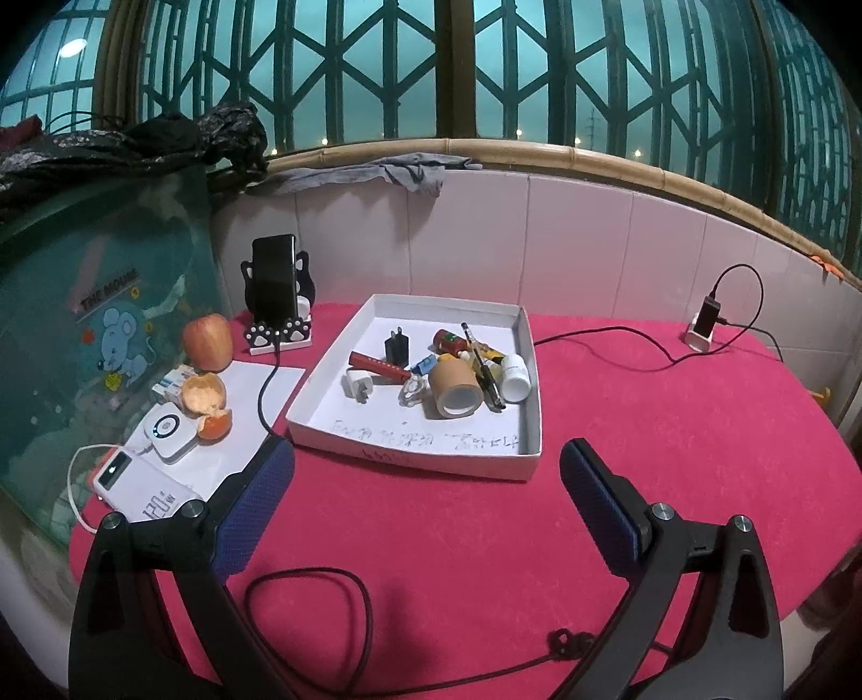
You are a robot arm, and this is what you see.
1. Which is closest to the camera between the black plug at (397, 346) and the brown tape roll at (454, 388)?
The brown tape roll
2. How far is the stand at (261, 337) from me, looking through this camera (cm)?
Approx. 45.8 centimeters
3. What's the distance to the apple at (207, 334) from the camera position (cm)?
Approx. 39.5 centimeters
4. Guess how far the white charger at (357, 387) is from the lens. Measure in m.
Approx. 0.384 meters
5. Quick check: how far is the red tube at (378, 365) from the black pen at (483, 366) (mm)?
Approx. 129 millimeters
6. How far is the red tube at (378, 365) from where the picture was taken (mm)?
Approx. 397 millimeters
